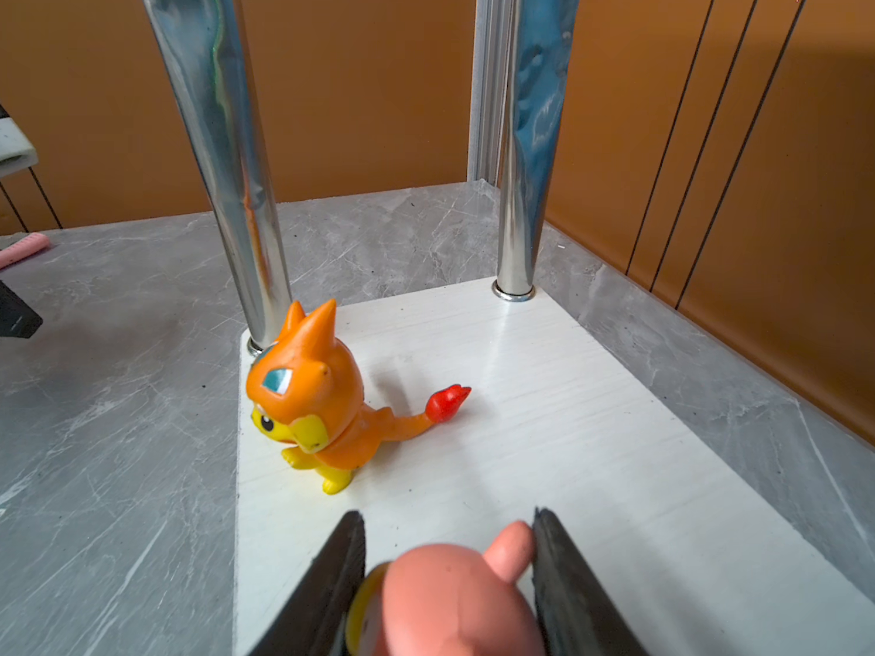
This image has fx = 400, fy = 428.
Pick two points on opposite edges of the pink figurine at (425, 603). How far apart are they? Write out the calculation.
Physical size ≈ 3.3 cm
Edges: (349, 610), (522, 595)
Size in the image = √((522 - 349)² + (610 - 595)²) = 174 px
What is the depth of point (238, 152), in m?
0.170
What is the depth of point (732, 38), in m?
0.330
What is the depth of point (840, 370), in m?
0.306
